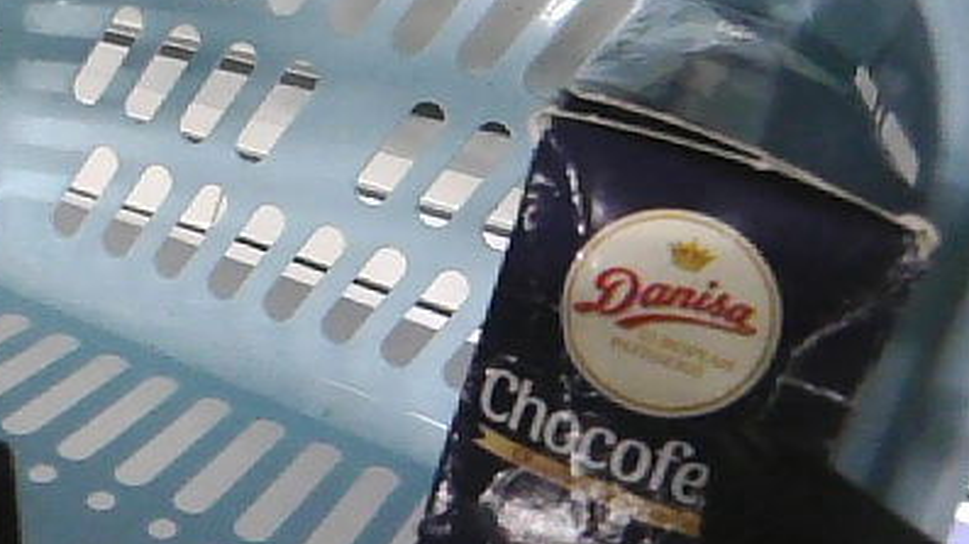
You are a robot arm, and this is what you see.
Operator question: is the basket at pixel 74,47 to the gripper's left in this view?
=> Yes
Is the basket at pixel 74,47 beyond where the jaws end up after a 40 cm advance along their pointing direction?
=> No
